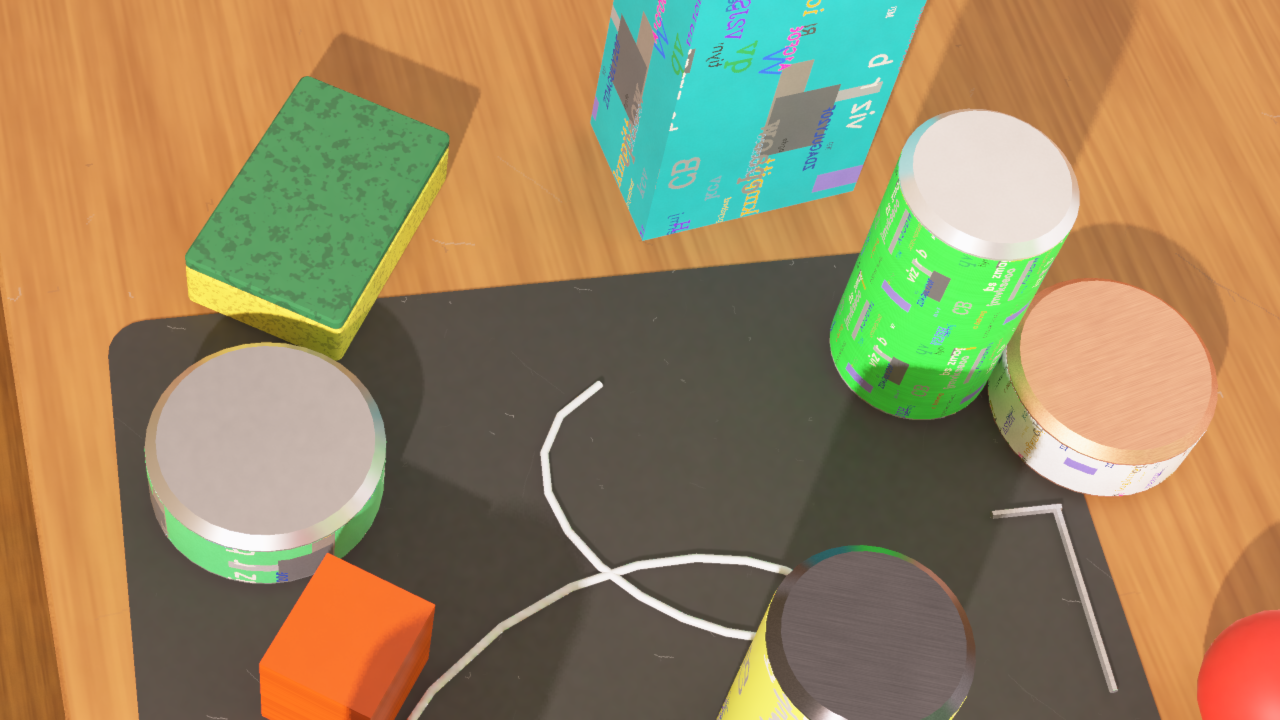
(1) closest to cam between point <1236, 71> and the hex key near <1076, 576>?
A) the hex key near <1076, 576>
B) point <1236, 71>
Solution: A) the hex key near <1076, 576>
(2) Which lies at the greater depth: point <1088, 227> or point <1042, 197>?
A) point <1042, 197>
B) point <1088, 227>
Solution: B) point <1088, 227>
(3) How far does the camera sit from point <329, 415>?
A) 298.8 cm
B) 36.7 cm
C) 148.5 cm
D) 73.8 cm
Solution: D) 73.8 cm
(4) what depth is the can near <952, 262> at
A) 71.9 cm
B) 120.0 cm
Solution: A) 71.9 cm
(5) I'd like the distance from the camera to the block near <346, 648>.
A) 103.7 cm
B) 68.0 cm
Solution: B) 68.0 cm
